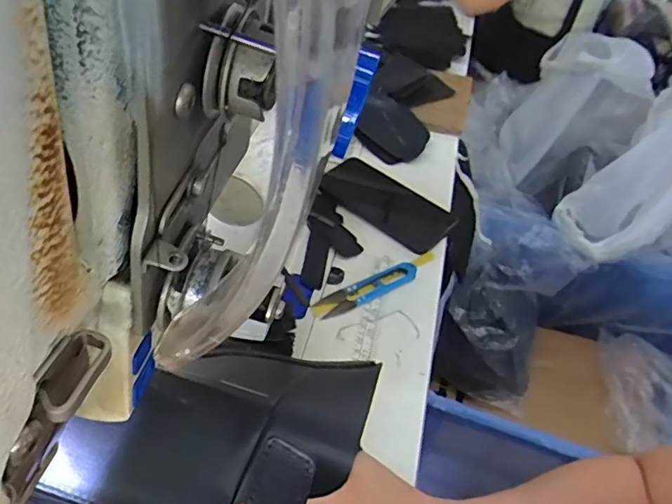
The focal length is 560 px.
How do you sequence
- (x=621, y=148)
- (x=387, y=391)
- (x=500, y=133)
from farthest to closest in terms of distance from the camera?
(x=500, y=133), (x=621, y=148), (x=387, y=391)

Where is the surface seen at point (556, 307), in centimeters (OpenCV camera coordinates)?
(37.3, 9.5, 94.3)

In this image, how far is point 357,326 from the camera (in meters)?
0.526

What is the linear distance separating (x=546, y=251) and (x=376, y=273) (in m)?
0.380

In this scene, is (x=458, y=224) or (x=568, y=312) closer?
(x=458, y=224)

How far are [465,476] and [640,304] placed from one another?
41.2 centimetres

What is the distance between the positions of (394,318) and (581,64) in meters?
0.733

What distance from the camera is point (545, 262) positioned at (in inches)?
33.49

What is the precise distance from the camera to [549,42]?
117.4 cm

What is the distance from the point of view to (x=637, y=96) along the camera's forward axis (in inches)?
39.57

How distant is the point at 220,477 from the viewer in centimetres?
23.9

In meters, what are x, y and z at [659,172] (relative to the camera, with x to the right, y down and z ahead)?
(0.474, -0.117, 0.814)

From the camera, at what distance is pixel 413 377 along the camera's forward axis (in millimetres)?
494

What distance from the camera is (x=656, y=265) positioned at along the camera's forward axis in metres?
0.863

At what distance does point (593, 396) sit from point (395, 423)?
0.593 m

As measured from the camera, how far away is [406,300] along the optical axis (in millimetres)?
551

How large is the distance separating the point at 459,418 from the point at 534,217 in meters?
0.377

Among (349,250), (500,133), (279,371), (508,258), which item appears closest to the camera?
(279,371)

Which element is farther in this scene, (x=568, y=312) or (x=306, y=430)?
(x=568, y=312)

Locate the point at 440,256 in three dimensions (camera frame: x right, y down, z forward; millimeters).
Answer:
(113, 5, 600)

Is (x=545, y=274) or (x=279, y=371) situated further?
(x=545, y=274)

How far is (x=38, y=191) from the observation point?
89 mm

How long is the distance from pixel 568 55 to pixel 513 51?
0.472 ft
